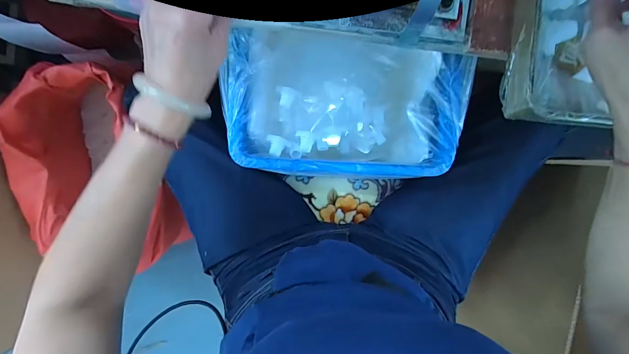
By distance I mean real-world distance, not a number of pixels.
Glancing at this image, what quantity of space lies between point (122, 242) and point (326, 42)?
44.7 cm

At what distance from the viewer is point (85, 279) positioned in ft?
0.896

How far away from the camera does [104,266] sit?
282mm

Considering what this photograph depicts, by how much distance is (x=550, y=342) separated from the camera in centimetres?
53.7

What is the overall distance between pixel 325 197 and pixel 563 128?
388 millimetres

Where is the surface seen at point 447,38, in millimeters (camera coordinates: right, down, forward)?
(151, -158, 373)

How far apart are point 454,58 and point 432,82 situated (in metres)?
0.046

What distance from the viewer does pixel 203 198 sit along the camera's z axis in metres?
0.533

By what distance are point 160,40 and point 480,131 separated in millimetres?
456

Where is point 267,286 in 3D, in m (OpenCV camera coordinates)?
(-0.059, 0.137, 0.412)

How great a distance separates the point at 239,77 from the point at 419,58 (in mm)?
295

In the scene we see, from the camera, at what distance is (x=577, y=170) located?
0.544 m

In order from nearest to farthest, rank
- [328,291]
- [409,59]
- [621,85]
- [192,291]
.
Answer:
[621,85] < [328,291] < [409,59] < [192,291]

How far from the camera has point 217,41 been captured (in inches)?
11.88

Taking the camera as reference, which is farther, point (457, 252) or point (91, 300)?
point (457, 252)

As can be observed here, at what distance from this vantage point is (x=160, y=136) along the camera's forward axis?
29.1 centimetres

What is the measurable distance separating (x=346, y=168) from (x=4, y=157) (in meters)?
0.625

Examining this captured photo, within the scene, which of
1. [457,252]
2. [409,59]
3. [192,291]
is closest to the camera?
[457,252]

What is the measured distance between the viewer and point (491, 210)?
49.6 cm

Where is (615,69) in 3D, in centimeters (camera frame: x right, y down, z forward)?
(23.0, -8.2, 24.9)

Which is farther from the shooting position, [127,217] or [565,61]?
[565,61]

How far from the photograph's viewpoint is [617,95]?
253mm

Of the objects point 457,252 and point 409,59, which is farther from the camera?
point 409,59
